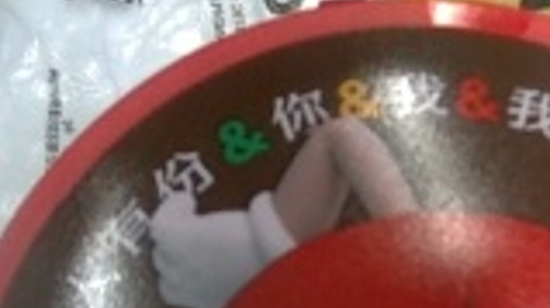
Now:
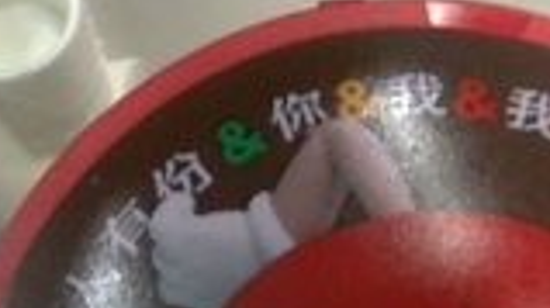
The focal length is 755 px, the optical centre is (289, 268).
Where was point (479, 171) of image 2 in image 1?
moved
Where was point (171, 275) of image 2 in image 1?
moved
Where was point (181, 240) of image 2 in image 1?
moved
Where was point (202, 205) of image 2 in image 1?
moved
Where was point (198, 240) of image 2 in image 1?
moved
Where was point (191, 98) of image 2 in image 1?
on the gripper
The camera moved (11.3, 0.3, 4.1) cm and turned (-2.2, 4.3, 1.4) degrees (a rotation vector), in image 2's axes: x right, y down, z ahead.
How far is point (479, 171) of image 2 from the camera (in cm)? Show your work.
Same point in image 1: it moved, so can't triangulate
Estimated depth ≈ 6.5 cm
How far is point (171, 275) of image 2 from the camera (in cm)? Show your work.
Same point in image 1: it moved, so can't triangulate
Estimated depth ≈ 6.5 cm
